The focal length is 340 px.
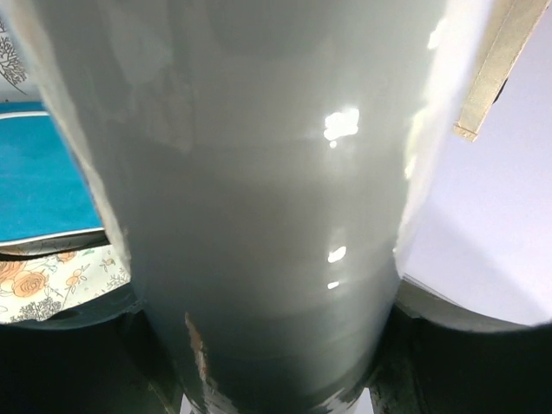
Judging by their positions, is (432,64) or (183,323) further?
(183,323)

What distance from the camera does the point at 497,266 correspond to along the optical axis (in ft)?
2.426

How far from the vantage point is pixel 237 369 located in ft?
0.235

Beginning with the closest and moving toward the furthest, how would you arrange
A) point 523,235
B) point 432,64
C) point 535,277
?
point 432,64 < point 523,235 < point 535,277

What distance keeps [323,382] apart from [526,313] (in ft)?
3.046

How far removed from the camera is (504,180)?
0.594 metres

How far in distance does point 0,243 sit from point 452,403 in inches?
11.80

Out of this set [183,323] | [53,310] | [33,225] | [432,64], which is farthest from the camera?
[53,310]

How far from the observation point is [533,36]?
437 mm

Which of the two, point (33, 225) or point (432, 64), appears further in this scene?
point (33, 225)

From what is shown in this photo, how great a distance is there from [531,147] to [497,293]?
1.385 ft

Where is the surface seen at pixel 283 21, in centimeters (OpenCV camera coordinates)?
(0.1, -2.2, 3.9)

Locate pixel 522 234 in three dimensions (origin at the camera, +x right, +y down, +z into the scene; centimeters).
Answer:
(47.6, 5.4, 64.6)

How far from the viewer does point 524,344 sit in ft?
0.138

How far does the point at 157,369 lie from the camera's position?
0.092m

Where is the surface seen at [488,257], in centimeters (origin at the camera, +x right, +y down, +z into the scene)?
(46.9, 11.1, 73.9)

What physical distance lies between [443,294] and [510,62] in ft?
2.578

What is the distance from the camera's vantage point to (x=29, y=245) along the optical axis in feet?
0.949

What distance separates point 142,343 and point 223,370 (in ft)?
0.075

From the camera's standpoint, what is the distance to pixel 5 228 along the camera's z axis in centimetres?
24.5

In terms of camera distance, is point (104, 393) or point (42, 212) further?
point (42, 212)

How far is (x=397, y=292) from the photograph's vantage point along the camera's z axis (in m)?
0.091
